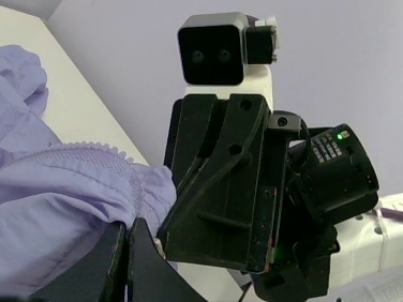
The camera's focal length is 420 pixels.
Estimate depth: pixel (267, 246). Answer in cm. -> 23.6
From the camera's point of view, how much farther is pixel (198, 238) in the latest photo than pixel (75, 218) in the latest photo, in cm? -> 7.3
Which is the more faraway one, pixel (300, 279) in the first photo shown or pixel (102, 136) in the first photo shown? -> pixel (102, 136) in the first photo shown
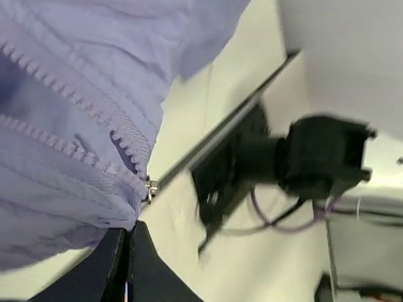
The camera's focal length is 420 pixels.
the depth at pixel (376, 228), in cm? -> 95.2
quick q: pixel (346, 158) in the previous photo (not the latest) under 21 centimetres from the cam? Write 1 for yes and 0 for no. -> 0
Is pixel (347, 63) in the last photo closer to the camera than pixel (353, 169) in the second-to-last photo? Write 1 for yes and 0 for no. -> 0
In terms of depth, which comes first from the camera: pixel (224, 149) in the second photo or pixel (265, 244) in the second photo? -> pixel (224, 149) in the second photo
